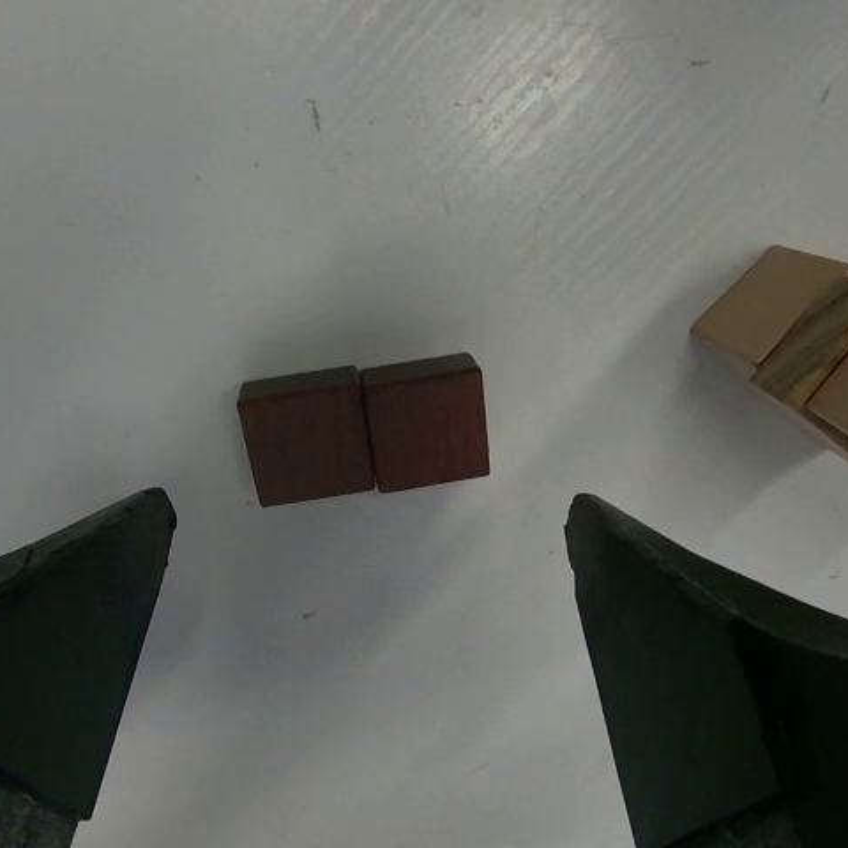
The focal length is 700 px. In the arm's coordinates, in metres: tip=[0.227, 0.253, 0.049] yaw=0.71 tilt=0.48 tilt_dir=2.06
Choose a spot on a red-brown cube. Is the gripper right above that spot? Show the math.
Red-brown cube: at (424, 407)
Where the gripper would land: (359, 456)
Gap right in the image: about 0.016 m
Gap up in the image: about 0.013 m
Image right, in the arm's axes = (cos(yaw), sin(yaw)) = (cos(0.71), sin(0.71)) = (0.758, 0.652)
Image up, in the arm's axes = (-sin(yaw), cos(yaw)) = (-0.652, 0.758)
Move = gap right * image right + gap up * image up = 0.016 * (0.758, 0.652) + 0.013 * (-0.652, 0.758) = (0.004, 0.020) m
New position = tip + move = (0.227, 0.253) + (0.004, 0.020) = (0.231, 0.273) m
Distance to move = sqrt(0.004^2 + 0.020^2) = 0.02040 m
Lined up (within 0.02 m)? 0.02040 >= 0.02, so no
